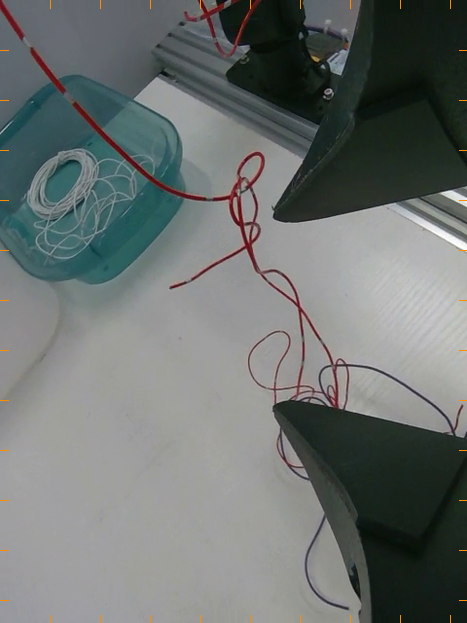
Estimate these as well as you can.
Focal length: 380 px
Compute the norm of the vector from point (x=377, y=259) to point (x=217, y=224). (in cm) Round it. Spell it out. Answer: Twenty centimetres
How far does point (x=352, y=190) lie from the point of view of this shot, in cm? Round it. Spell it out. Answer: Eleven centimetres
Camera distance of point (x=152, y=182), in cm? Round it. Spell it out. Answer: Forty-two centimetres
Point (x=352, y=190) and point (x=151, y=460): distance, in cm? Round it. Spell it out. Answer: Thirty-six centimetres
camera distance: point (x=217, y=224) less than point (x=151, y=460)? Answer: Nope
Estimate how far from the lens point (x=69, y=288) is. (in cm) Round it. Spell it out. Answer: Fifty-two centimetres
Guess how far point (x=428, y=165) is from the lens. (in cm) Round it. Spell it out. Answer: Nine centimetres
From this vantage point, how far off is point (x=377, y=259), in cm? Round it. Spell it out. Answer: Thirty-nine centimetres
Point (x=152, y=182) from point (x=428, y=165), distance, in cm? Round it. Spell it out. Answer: Thirty-eight centimetres
